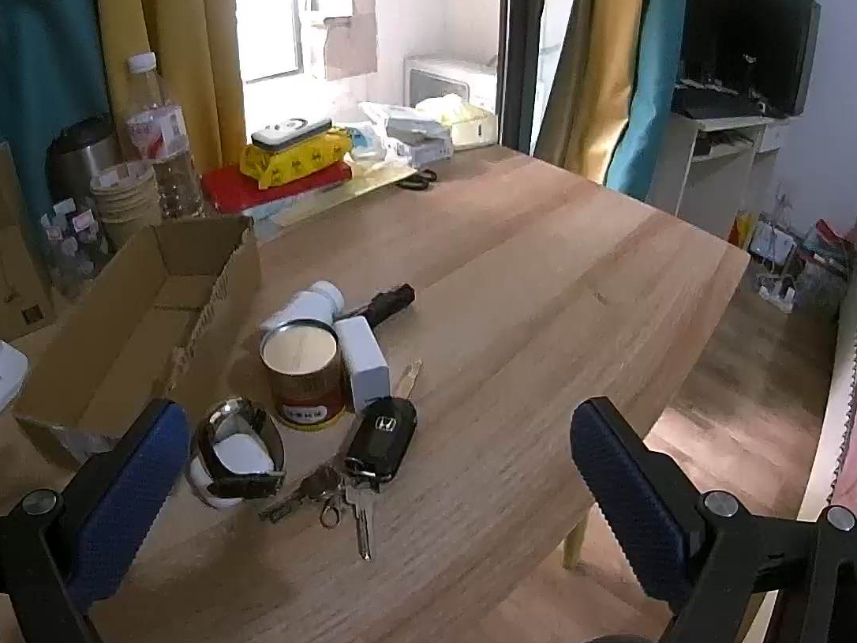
(1) What's the camera's distance to the car key at 384,434? Report lengths in cm.
Solution: about 31.2 centimetres
(2) Of the red book and the white stand at 726,180, which lies nearer to the camera?
Solution: the red book
(3) The brown can: how long? Report lengths in cm.
Solution: about 7.8 centimetres
(4) Would the brown can make it through a 2 centimetres-wide passage?
Solution: no
(5) depth from camera for the brown can
Report lengths in cm.
Solution: about 32.3 centimetres
